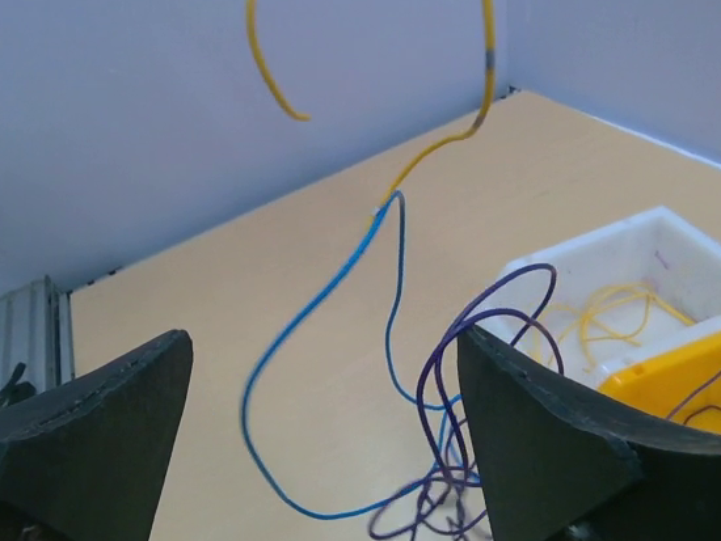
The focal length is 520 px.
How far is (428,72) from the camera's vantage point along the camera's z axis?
753 mm

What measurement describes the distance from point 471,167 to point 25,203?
1.810 ft

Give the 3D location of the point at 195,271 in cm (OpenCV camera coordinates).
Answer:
(-19.8, 0.2, 61.6)

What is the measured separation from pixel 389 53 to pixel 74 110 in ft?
1.336

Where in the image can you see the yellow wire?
(488, 30)

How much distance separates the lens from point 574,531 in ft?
0.250

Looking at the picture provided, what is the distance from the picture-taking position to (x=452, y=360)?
17.78 inches

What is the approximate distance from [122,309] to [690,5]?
2.259 feet

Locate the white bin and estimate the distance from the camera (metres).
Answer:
[653, 236], 0.430 metres

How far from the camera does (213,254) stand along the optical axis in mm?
634

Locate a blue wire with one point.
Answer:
(312, 301)

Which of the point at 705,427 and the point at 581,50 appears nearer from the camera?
the point at 705,427

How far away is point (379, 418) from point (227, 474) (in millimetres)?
131

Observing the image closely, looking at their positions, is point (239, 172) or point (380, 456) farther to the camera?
point (239, 172)

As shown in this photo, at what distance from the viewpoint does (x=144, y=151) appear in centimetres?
63.5

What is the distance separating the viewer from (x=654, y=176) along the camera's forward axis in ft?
1.903

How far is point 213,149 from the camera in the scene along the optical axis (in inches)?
26.53

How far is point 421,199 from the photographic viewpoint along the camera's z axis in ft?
2.075

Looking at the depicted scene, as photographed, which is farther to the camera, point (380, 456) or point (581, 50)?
point (581, 50)

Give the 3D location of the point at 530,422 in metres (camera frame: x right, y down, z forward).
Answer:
(0.030, 0.027, 0.094)
